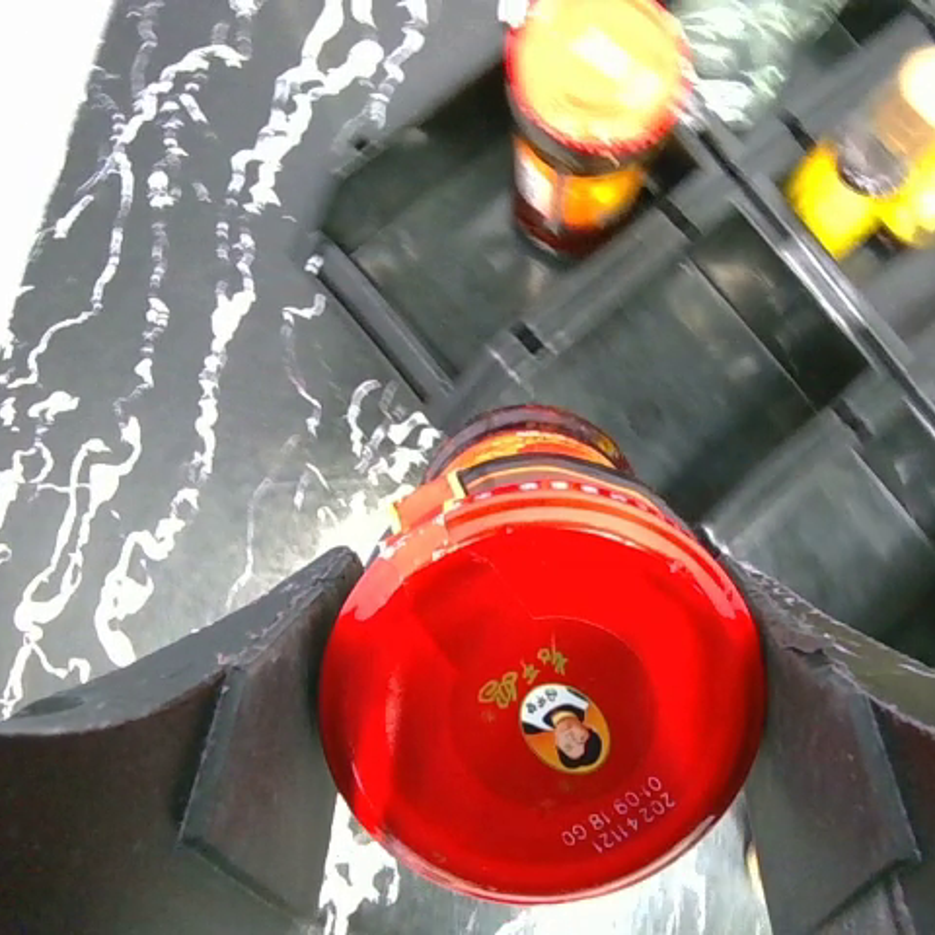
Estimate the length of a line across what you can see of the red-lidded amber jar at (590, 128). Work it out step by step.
Actual size ≈ 6.0 cm
Opposite edges: (517, 128), (671, 128)
Size in the image = 671 - 517 = 154 px
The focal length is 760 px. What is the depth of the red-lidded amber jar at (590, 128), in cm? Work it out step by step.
Distance = focal length · actual size / size in the image = 760 · 6.0 / 154 = 29.6 cm
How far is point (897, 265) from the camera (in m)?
0.431
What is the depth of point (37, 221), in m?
0.403
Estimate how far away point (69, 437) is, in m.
0.396
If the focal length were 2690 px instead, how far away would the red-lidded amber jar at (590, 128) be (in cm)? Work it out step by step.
Distance = focal length · actual size / size in the image = 2690 · 6.0 / 154 = 104.8 cm
